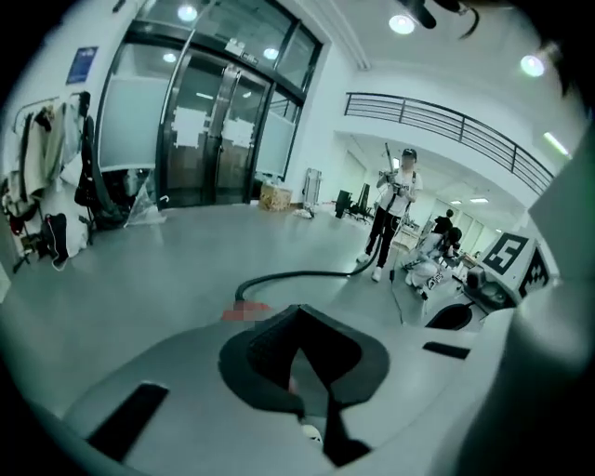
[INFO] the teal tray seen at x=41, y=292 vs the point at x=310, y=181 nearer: Not in view.
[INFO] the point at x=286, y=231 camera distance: 7 feet.
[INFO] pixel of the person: x=390, y=218
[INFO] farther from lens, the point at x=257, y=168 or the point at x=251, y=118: The point at x=257, y=168.
